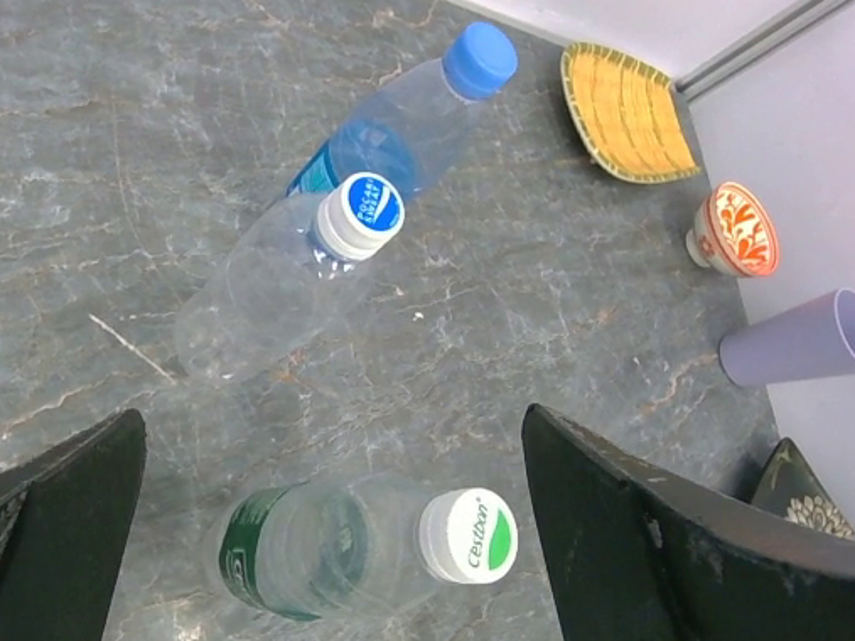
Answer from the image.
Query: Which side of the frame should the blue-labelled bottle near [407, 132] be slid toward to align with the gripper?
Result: Left.
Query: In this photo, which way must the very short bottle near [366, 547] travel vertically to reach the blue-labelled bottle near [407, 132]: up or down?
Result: Up.
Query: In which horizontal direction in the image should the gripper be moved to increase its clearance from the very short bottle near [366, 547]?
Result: Left.
